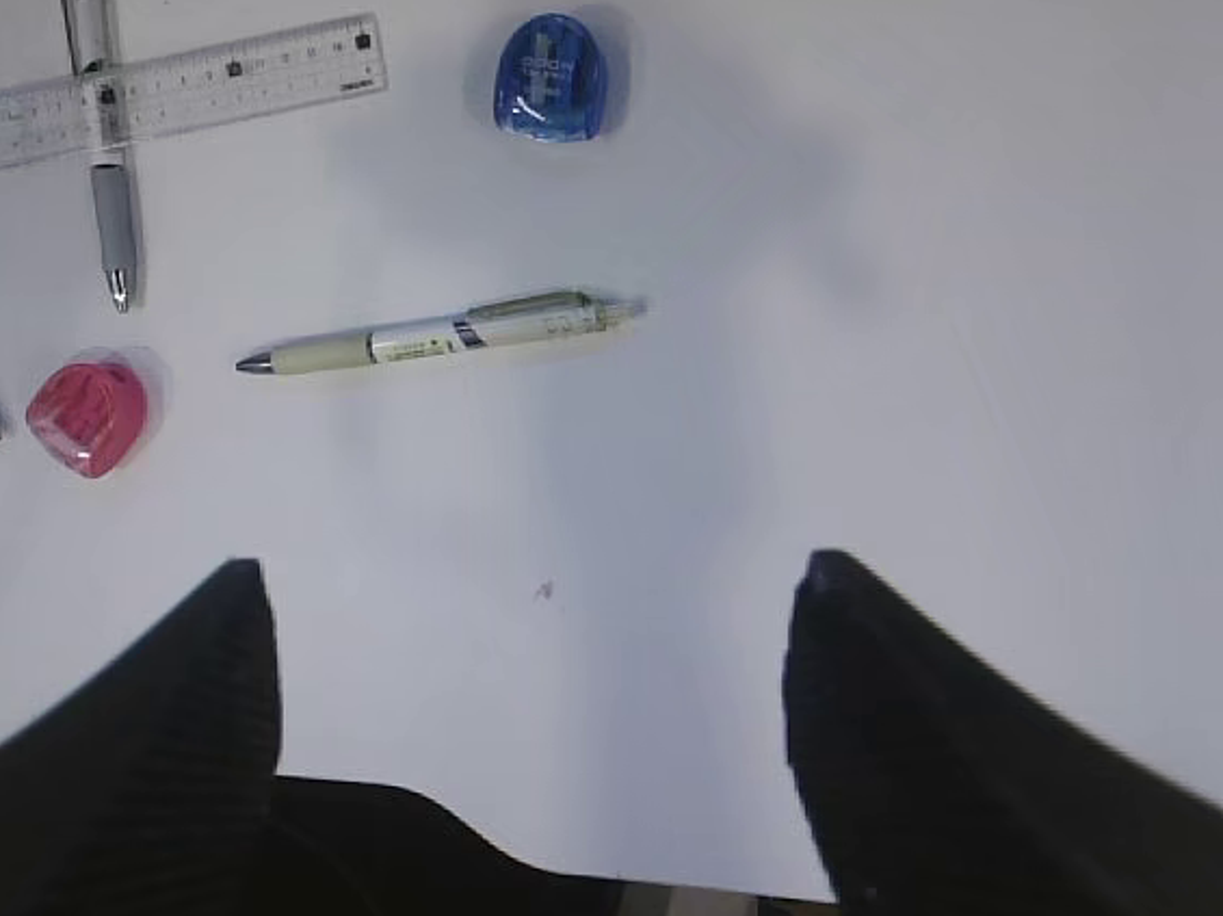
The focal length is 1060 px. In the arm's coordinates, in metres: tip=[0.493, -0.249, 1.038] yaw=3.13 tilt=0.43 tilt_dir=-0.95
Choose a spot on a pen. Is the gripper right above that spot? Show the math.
Pen: pixel (561, 315)
Spot straight below the gripper: (699, 375)
Offset right in the image ≈ -0.046 m
Offset up in the image ≈ 0.020 m
Image right, in the arm's axes = (cos(yaw), sin(yaw)) = (cos(3.13), sin(3.13)) = (-1.000, 0.012)
Image up, in the arm's axes = (-sin(yaw), cos(yaw)) = (-0.012, -1.000)
Move = offset right × image right + offset up × image up = -0.046 × (-1.000, 0.012) + 0.020 × (-0.012, -1.000) = (0.046, -0.021) m
New position = tip + move = (0.493, -0.249) + (0.046, -0.021) = (0.539, -0.270) m
Length of the move = √(0.046² + (-0.021)²) = 0.051 m
Lined up (within 0.02 m)? 0.051 ≥ 0.02, so no
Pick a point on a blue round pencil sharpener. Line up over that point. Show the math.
Blue round pencil sharpener: pixel (553, 72)
Spot straight below the gripper: (699, 375)
Offset right in the image ≈ -0.049 m
Offset up in the image ≈ 0.101 m
Image right, in the arm's axes = (cos(yaw), sin(yaw)) = (cos(3.13), sin(3.13)) = (-1.000, 0.012)
Image up, in the arm's axes = (-sin(yaw), cos(yaw)) = (-0.012, -1.000)
Move = offset right × image right + offset up × image up = -0.049 × (-1.000, 0.012) + 0.101 × (-0.012, -1.000) = (0.048, -0.102) m
New position = tip + move = (0.493, -0.249) + (0.048, -0.102) = (0.541, -0.351) m
Length of the move = √(0.048² + (-0.102)²) = 0.113 m
Lined up before moving (within 0.02 m)? 0.113 ≥ 0.02, so no
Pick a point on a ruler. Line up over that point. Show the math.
Ruler: pixel (325, 61)
Spot straight below the gripper: (699, 375)
Offset right in the image ≈ -0.139 m
Offset up in the image ≈ 0.112 m
Image right, in the arm's axes = (cos(yaw), sin(yaw)) = (cos(3.13), sin(3.13)) = (-1.000, 0.012)
Image up, in the arm's axes = (-sin(yaw), cos(yaw)) = (-0.012, -1.000)
Move = offset right × image right + offset up × image up = -0.139 × (-1.000, 0.012) + 0.112 × (-0.012, -1.000) = (0.138, -0.114) m
New position = tip + move = (0.493, -0.249) + (0.138, -0.114) = (0.631, -0.363) m
Length of the move = √(0.138² + (-0.114)²) = 0.179 m
Lined up before moving (within 0.02 m)? 0.179 ≥ 0.02, so no
